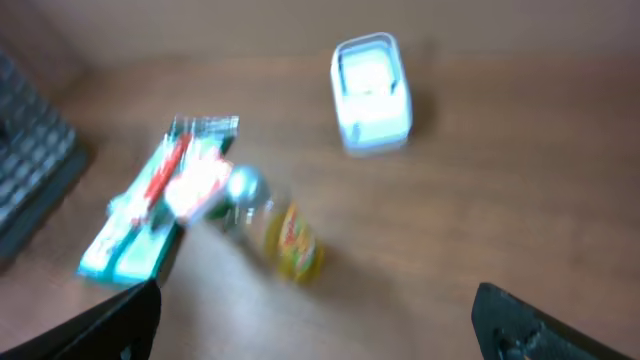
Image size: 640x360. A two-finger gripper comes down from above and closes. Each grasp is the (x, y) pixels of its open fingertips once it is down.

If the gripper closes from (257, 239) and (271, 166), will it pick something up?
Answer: Yes

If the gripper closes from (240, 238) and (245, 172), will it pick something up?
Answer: Yes

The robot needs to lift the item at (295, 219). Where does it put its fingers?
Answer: [[233, 224], [284, 184]]

